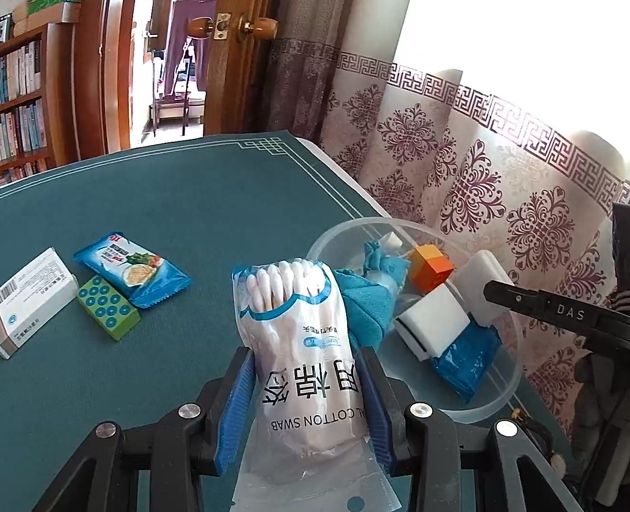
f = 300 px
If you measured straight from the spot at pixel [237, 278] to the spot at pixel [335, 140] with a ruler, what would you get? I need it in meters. 0.71
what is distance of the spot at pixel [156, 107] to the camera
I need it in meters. 2.42
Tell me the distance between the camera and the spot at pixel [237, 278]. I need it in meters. 0.13
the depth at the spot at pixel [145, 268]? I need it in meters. 0.22
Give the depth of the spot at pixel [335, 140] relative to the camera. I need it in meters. 0.76
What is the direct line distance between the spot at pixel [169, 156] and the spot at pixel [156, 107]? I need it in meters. 2.81
